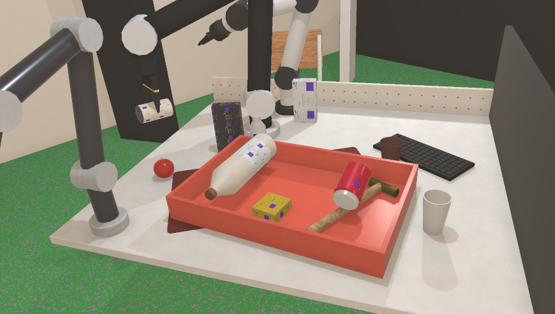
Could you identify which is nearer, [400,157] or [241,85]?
[400,157]

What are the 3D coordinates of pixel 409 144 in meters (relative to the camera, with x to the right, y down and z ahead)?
(0.453, -0.042, 1.422)

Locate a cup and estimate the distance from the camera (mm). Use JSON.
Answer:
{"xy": [434, 210], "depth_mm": 992}

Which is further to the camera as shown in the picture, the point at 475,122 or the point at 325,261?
the point at 475,122

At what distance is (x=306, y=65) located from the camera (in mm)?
2629

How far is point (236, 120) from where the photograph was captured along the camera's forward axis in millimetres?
1429

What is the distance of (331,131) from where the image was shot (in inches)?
62.81

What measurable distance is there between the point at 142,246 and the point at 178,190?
0.589 ft

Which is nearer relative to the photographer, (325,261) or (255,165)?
(325,261)

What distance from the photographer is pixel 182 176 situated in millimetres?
1366

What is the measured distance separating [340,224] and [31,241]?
1.941 m

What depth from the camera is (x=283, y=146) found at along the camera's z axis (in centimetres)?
136.6

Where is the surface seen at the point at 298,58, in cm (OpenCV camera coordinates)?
(8.3, -39.6, 166.2)

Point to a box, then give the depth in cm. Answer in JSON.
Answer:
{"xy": [227, 122], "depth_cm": 143.4}

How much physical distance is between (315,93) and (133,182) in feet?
2.444

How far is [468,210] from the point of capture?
1116 millimetres

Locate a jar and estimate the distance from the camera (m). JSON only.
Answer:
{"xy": [351, 185], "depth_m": 1.071}

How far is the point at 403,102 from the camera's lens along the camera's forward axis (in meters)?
1.695

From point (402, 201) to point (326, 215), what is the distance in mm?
194

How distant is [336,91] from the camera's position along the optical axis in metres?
1.768
